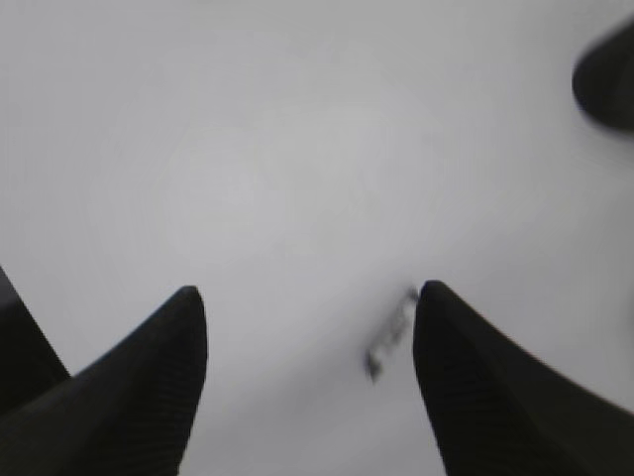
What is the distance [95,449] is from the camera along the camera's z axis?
61mm

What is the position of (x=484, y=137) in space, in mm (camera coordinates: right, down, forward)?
(107, -53, 313)

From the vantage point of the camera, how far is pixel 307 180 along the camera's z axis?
0.315 m

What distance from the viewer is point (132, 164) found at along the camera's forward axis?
0.318m

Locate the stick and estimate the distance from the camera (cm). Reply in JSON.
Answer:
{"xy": [391, 338], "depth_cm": 31.1}

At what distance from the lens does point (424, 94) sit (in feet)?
1.036

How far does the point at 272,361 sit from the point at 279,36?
0.694ft

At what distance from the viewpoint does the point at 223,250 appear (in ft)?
1.029

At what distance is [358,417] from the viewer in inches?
12.28

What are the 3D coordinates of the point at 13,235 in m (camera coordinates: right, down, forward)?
(-0.199, 0.010, 0.319)

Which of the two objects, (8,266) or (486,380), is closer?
(486,380)

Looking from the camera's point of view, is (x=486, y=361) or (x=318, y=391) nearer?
(x=486, y=361)

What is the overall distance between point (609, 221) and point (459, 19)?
161mm

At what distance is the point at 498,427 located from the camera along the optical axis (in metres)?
0.075

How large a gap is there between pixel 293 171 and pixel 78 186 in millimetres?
140

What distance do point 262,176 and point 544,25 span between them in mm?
207

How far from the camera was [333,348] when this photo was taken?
31.2cm
